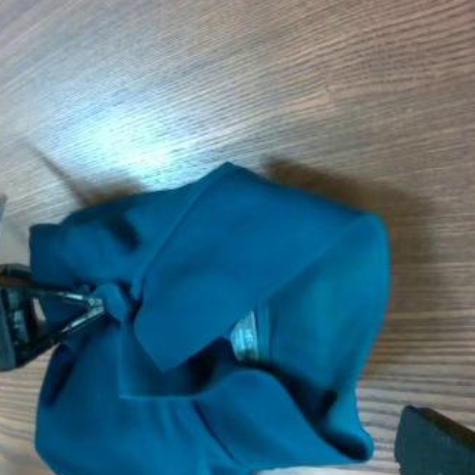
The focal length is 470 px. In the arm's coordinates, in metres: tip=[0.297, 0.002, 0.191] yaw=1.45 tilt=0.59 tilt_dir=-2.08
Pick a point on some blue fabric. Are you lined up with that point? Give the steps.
Blue fabric: at (170, 416)
Spot straight below the gripper: (362, 267)
Error right in the picture ≈ -0.119 m
Error up in the picture ≈ -0.125 m
Picture right, in the arm's axes = (cos(yaw), sin(yaw)) = (cos(1.45), sin(1.45)) = (0.121, 0.993)
Picture up, in the arm's axes = (-sin(yaw), cos(yaw)) = (-0.993, 0.121)
Move = error right × picture right + error up × picture up = -0.119 × (0.121, 0.993) + (-0.125) × (-0.993, 0.121) = (0.110, -0.133) m
Target = tip + move = (0.297, 0.002) + (0.110, -0.133) = (0.407, -0.131) m
Length of the move = √(0.110² + (-0.133)²) = 0.173 m
Lined up (within 0.02 m)? 0.173 ≥ 0.02, so no
